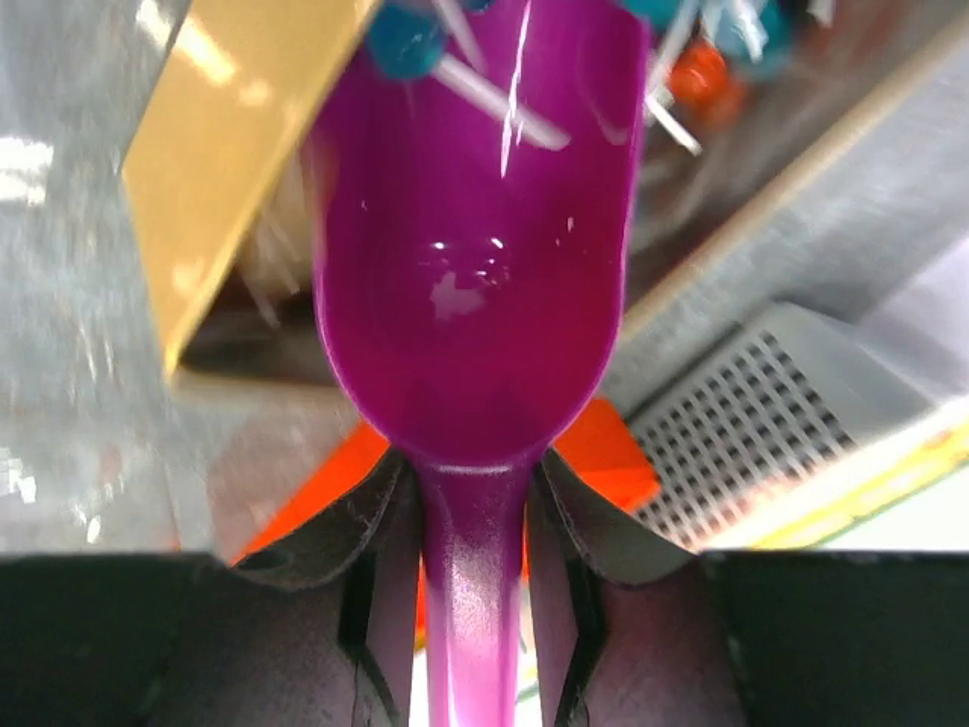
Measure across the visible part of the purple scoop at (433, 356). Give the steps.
Physical size: about 5.5 cm
Endpoints: (325, 347), (601, 370)
Size in the image = sqrt((601 - 325)^2 + (370 - 347)^2) = 277 px
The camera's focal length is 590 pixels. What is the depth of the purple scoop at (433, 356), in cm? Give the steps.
Distance = focal length * physical size / size in the image = 590 * 5.5 / 277 = 11.7 cm
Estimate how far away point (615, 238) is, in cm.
12.1
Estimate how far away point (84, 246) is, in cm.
13.1
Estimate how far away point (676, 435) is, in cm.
36.7
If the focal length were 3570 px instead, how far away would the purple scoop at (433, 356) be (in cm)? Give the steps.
Distance = focal length * physical size / size in the image = 3570 * 5.5 / 277 = 70.9 cm
